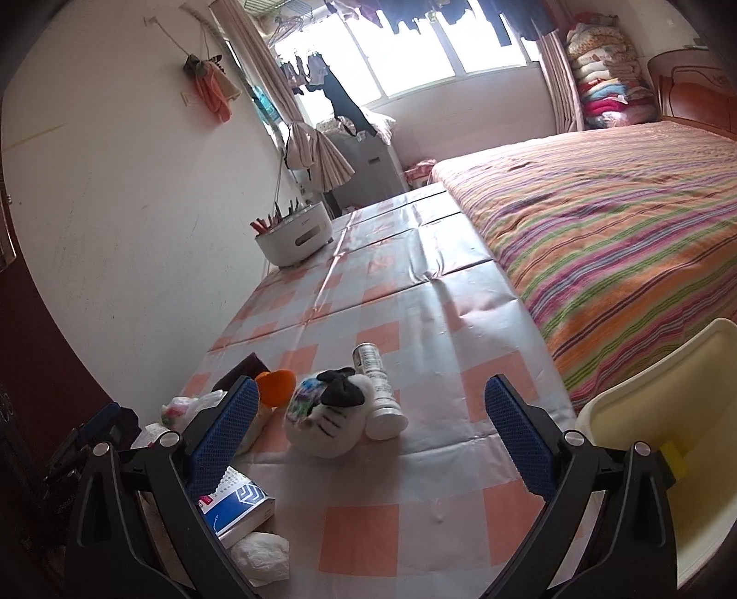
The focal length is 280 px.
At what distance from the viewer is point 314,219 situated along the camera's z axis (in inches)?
29.04

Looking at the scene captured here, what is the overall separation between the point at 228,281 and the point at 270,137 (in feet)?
3.516

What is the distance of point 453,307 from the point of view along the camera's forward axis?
324 mm

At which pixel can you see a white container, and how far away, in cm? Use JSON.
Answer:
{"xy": [295, 240], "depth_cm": 71.0}

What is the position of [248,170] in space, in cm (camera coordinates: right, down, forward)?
(-58.7, -63.4, 117.3)

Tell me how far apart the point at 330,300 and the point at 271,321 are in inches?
5.09

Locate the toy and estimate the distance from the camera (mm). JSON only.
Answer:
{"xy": [327, 419], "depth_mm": 189}

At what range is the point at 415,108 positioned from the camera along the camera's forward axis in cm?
213.5

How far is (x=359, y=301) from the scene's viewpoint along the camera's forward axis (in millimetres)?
435

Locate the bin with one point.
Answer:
(668, 415)

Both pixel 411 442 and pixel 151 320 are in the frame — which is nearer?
pixel 411 442

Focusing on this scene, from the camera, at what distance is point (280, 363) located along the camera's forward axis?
376 millimetres

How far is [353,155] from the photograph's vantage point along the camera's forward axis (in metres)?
1.904

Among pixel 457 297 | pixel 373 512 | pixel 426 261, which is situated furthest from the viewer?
pixel 426 261

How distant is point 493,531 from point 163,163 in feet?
3.745

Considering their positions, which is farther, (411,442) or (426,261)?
(426,261)

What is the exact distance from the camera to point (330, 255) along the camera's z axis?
27.02 inches

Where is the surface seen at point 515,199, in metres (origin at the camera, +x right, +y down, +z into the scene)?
(0.304, -0.214, 0.510)

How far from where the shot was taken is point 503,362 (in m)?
0.225

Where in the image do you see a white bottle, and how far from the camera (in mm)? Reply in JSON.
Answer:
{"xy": [378, 392], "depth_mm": 222}

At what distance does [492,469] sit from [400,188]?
2171mm

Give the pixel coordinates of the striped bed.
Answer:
[622,221]
